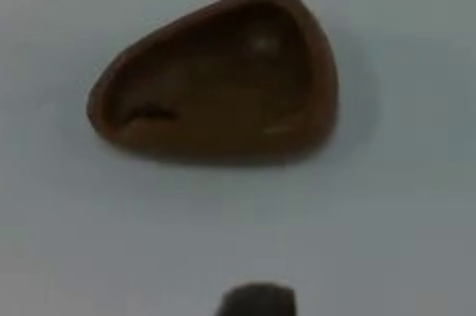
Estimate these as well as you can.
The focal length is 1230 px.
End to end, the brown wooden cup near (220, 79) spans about 9.1 cm.
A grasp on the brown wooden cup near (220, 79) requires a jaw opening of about 6.5 cm.
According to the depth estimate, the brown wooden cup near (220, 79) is 47.5 cm from the camera.
